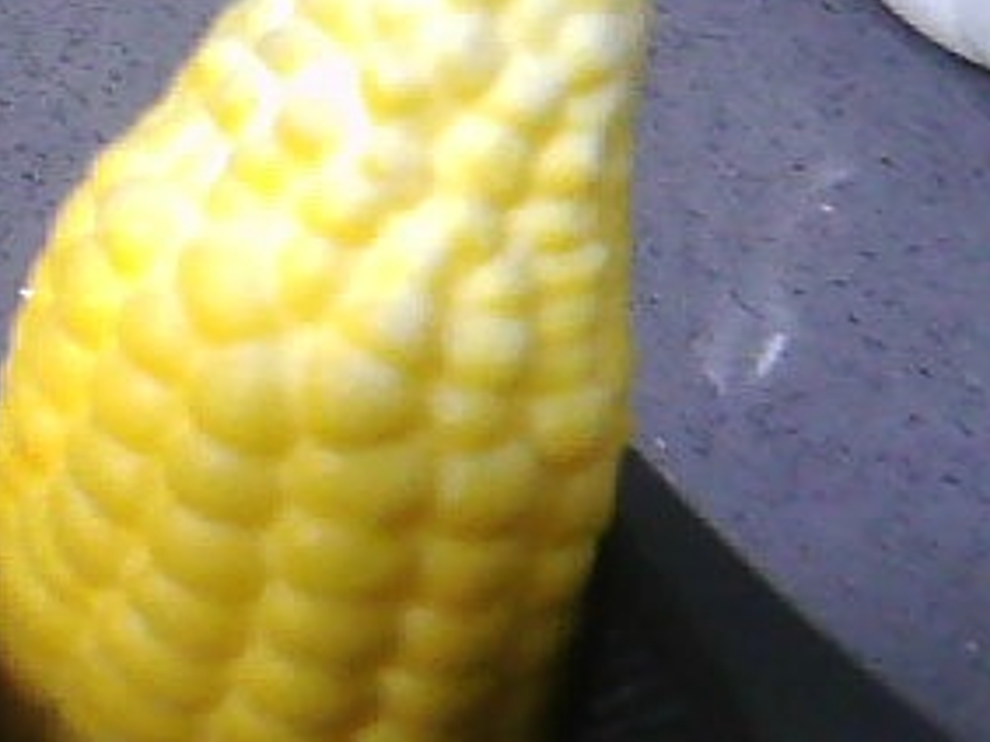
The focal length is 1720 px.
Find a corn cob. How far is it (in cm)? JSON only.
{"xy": [302, 446], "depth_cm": 9.1}
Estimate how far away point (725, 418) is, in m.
0.460
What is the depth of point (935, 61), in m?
0.529
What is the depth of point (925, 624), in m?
0.428
